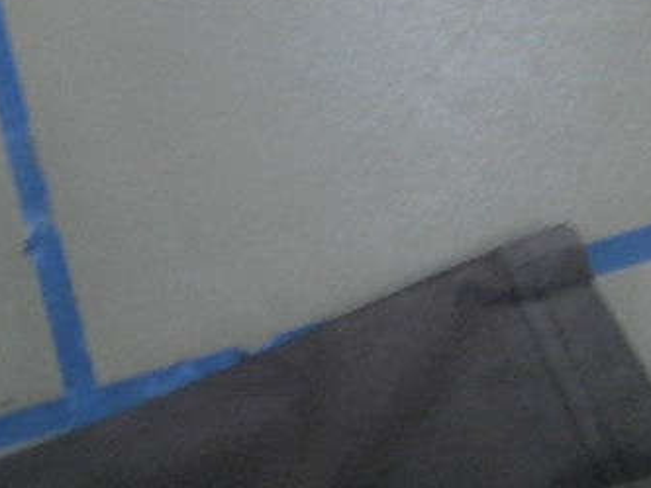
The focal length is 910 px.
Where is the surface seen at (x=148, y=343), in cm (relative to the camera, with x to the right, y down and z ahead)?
(-5.1, 2.9, 25.6)

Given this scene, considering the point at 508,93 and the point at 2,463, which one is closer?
the point at 2,463

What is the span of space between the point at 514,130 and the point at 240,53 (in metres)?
0.09

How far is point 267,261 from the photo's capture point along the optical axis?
0.26 metres

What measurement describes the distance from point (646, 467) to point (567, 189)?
79mm

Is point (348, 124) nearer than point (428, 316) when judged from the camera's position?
No

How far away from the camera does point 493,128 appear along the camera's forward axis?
0.28 metres

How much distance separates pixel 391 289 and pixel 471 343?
27mm

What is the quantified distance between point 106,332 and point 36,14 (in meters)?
0.11

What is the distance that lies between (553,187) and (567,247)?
19 millimetres

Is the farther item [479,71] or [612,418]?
[479,71]

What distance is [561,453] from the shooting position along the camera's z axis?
0.785 ft

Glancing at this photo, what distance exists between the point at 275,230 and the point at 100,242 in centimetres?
5.3

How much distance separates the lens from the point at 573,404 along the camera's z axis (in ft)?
0.80

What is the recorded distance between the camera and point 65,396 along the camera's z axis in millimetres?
251

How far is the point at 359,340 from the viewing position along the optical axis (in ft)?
0.83

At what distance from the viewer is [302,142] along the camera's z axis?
27.7 cm

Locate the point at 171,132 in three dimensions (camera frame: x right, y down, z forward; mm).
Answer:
(-48, -35, 281)

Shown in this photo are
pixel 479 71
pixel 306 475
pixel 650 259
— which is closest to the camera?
pixel 306 475

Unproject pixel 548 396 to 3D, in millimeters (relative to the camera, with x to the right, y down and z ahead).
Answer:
(59, 41, 245)

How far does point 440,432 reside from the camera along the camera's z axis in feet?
0.80

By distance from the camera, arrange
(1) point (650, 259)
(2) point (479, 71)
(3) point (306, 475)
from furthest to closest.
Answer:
(2) point (479, 71)
(1) point (650, 259)
(3) point (306, 475)

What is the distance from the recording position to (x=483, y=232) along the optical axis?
263 millimetres
